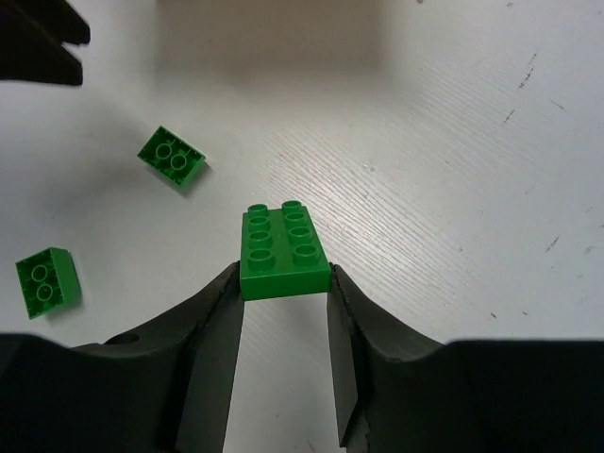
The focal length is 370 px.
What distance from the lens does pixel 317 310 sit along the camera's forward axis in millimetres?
279

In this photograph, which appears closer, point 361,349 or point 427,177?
point 361,349

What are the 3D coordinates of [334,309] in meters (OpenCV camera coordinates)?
(0.010, 0.024, 0.116)

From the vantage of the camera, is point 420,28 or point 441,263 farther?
point 420,28

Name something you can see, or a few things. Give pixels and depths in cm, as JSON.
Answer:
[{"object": "long green lego", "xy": [283, 249], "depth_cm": 14.3}]

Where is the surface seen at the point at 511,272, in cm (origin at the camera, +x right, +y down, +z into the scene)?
(15.3, 2.9, 26.9)

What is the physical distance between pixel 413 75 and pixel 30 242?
0.355 meters

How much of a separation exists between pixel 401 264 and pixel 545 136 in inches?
5.93

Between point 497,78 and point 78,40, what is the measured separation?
29.8 cm

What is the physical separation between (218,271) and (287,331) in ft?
0.236

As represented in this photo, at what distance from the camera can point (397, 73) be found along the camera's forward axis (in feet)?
1.005

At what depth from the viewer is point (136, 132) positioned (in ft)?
1.058

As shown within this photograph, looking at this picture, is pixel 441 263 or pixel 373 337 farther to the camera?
pixel 441 263

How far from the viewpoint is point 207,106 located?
320 millimetres

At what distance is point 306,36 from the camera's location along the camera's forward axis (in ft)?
1.054

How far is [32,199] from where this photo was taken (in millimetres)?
322

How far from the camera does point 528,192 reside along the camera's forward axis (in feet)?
0.911

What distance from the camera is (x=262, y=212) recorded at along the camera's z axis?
0.559 feet
